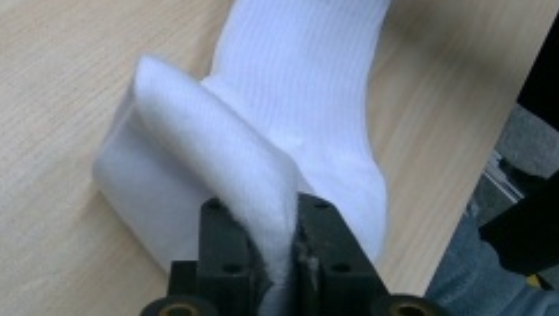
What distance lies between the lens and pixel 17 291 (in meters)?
0.136

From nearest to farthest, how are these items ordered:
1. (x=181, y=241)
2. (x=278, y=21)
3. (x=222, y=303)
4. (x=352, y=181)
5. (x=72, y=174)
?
(x=222, y=303) → (x=181, y=241) → (x=72, y=174) → (x=352, y=181) → (x=278, y=21)

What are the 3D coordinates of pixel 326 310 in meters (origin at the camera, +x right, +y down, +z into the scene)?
(0.007, 0.023, 0.076)

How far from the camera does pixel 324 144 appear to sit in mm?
202

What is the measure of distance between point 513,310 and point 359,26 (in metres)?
0.190

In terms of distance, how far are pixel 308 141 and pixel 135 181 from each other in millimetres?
85

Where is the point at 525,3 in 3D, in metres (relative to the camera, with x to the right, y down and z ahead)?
(0.162, -0.102, 0.362)

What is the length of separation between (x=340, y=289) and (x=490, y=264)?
0.286 metres

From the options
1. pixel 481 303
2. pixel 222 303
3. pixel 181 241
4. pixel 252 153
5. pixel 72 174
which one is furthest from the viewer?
pixel 481 303

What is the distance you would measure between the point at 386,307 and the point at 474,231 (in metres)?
0.261

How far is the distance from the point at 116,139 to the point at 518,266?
461mm

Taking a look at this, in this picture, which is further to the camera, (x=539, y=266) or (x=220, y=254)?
(x=539, y=266)

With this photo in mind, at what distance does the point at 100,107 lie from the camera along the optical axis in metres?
0.174

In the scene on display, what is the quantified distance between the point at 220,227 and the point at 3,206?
0.291 feet

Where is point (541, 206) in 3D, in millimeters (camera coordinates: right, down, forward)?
(225, 43, 457)

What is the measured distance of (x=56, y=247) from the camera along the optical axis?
0.147 m

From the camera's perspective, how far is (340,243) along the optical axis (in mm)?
87

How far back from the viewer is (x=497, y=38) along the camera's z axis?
327 millimetres

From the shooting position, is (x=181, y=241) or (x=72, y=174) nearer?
(x=181, y=241)

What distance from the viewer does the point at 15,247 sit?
0.141 m

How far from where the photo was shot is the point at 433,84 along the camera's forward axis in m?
0.276

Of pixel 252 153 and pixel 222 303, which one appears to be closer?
pixel 222 303

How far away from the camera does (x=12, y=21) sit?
0.559 feet
